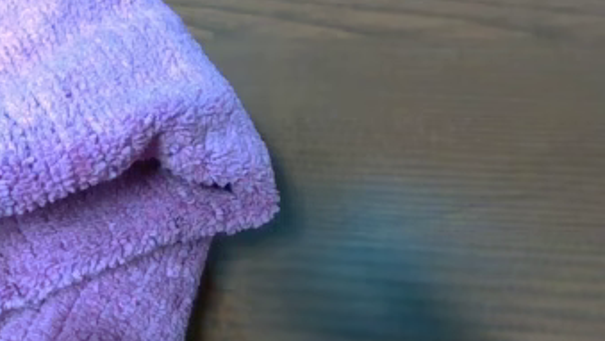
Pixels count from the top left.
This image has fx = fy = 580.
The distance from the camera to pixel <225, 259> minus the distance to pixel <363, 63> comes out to -6.8cm.
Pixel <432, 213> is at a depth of 23.3cm.
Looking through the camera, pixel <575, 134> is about 26.1cm away.
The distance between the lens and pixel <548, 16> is 31.1cm.
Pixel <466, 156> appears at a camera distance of 25.2cm.
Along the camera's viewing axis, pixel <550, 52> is 29.3cm out.
